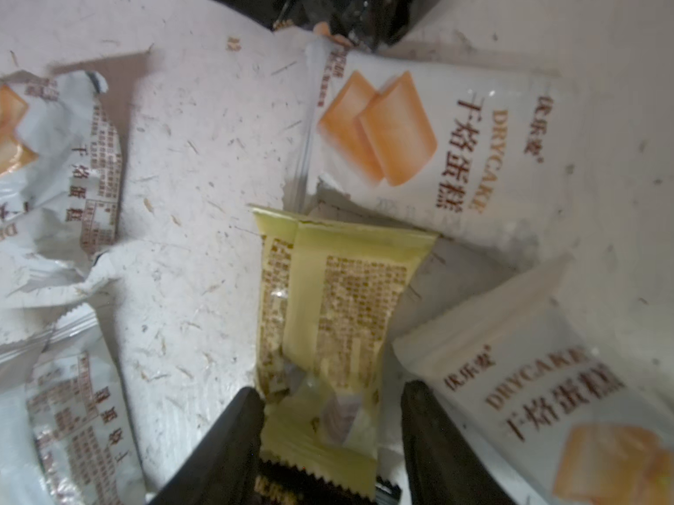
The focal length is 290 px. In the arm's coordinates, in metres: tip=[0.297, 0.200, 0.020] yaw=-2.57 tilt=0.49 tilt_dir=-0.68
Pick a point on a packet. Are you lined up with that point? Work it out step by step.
Packet: pixel (337, 307)
Spot straight below the gripper: (327, 405)
Error right in the image ≈ 0.003 m
Error up in the image ≈ 0.031 m
Image right, in the arm's axes = (cos(yaw), sin(yaw)) = (cos(-2.57), sin(-2.57)) = (-0.841, -0.541)
Image up, in the arm's axes = (-sin(yaw), cos(yaw)) = (0.541, -0.841)
Move = error right × image right + error up × image up = 0.003 × (-0.841, -0.541) + 0.031 × (0.541, -0.841) = (0.014, -0.028) m
New position = tip + move = (0.297, 0.200) + (0.014, -0.028) = (0.311, 0.172) m
Distance to move = √(0.014² + (-0.028)²) = 0.031 m
Lined up (within 0.02 m)? 0.031 ≥ 0.02, so no
